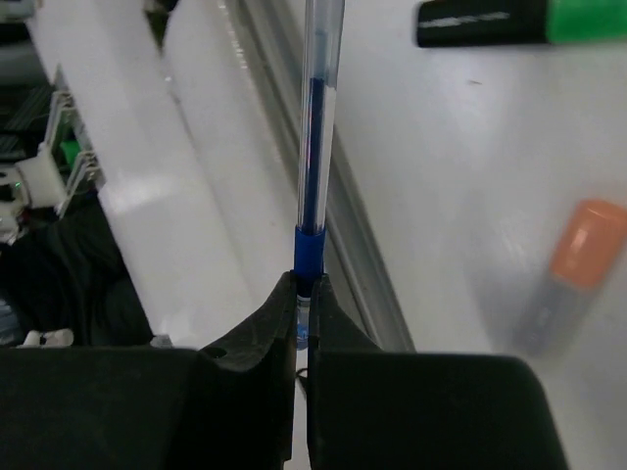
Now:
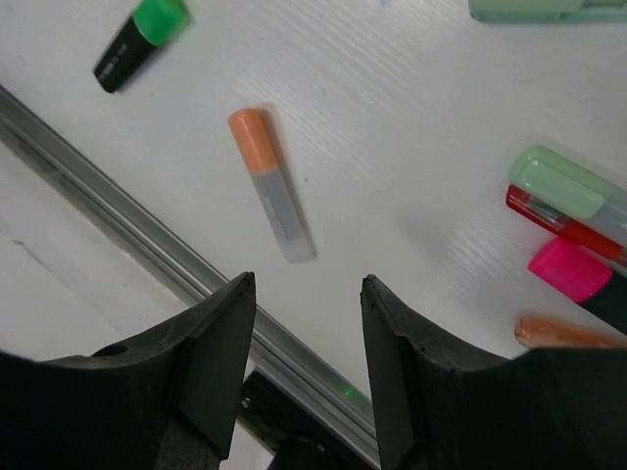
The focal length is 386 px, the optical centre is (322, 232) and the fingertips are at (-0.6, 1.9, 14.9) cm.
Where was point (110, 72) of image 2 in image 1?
[443, 27]
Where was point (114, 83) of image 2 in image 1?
[430, 40]
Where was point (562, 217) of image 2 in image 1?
out of view
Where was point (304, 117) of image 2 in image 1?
out of view
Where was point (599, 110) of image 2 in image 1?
out of view
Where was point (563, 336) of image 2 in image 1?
out of view
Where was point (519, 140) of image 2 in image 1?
out of view
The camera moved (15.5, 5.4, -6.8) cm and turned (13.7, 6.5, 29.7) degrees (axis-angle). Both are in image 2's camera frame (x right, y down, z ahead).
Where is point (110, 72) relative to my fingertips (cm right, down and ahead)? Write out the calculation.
Same point in image 1: (443, 27)
Lens distortion: small
Without the rotation = (443, 27) rotated by (-13.7, -6.5, -29.7) degrees = (307, 115)
Parallax in x = 307 - 110 = 197 px
Pixels from centre = 307 - 322 = -15 px
Depth = (focal length * move right - pixels from centre * move ahead) / parallax = (386 * 15.5 - (-15) * (-6.8)) / 197 = (5983 - 102) / 197 = 5881 / 197 = 29.9 cm
Right of the camera: about -16.7 cm
Down from the camera: about -12.5 cm
Offset = (right, down, depth) - fingertips = (-16.7, -12.5, 29.9) - (-0.6, 1.9, 14.9) = (-16.1, -14.4, 15.0) cm
Between the fingers? no
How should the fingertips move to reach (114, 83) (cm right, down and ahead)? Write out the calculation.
Same point in image 1: (430, 40)
Lens distortion: small
Without the rotation = (430, 40) rotated by (-13.7, -6.5, -29.7) degrees = (303, 129)
Parallax in x = 303 - 114 = 189 px
Pixels from centre = 303 - 322 = -19 px
Depth = (focal length * move right - pixels from centre * move ahead) / parallax = (386 * 15.5 - (-19) * (-6.8)) / 189 = (5983 - 129.2) / 189 = 5853.8 / 189 = 31.0 cm
Right of the camera: about -16.9 cm
Down from the camera: about -12.1 cm
Offset = (right, down, depth) - fingertips = (-16.9, -12.1, 31.0) - (-0.6, 1.9, 14.9) = (-16.3, -14.0, 16.1) cm
Between the fingers? no
